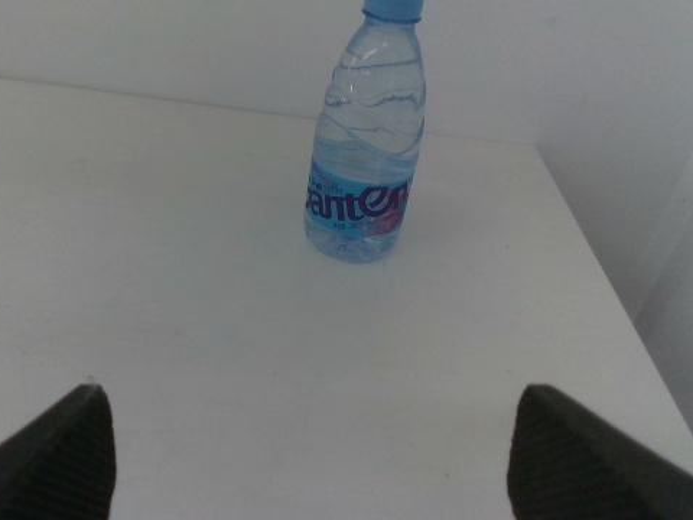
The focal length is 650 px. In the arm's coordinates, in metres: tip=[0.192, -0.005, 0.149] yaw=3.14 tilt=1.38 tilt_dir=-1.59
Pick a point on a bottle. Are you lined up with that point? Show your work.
Bottle: at (370, 122)
Spot straight below the gripper: below the image
Error right in the image: about 0.051 m
Error up in the image: about 0.286 m
Image right, in the arm's axes = (cos(yaw), sin(yaw)) = (cos(3.14), sin(3.14)) = (-1.000, 0.002)
Image up, in the arm's axes = (-sin(yaw), cos(yaw)) = (-0.002, -1.000)
Move = error right * image right + error up * image up = 0.051 * (-1.000, 0.002) + 0.286 * (-0.002, -1.000) = (-0.052, -0.286) m
Goal = tip + move = (0.192, -0.005) + (-0.052, -0.286) = (0.140, -0.291) m
Length of the move = sqrt((-0.052)^2 + (-0.286)^2) = 0.291 m
Lined up (within 0.02 m)? 0.291 >= 0.02, so no
